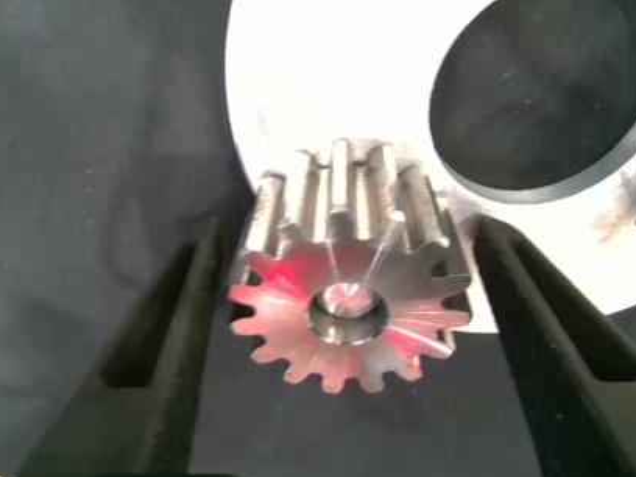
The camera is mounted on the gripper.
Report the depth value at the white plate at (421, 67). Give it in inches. 4.3 in
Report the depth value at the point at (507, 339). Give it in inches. 4.2 in
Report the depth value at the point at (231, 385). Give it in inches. 7.0 in
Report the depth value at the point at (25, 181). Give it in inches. 5.2 in
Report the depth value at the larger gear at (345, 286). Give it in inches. 4.1 in
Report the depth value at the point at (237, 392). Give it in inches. 7.0 in
